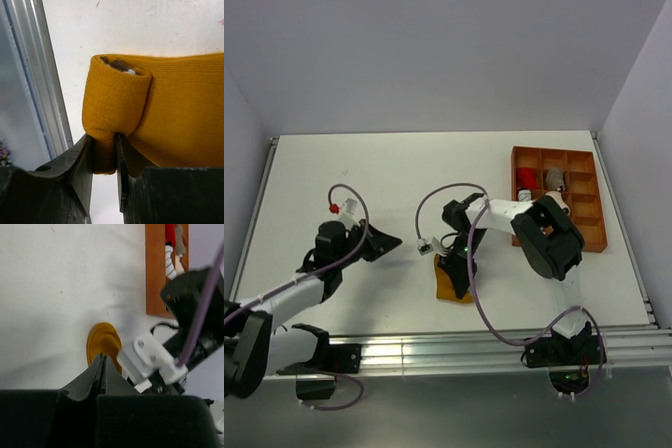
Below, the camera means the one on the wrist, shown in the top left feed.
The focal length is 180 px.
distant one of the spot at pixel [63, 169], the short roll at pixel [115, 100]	The short roll at pixel [115, 100].
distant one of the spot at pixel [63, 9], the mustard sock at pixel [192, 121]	The spot at pixel [63, 9].
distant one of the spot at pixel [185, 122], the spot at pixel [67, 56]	The spot at pixel [67, 56].
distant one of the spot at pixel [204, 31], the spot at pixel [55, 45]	The spot at pixel [55, 45].
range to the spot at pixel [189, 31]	9.3cm.
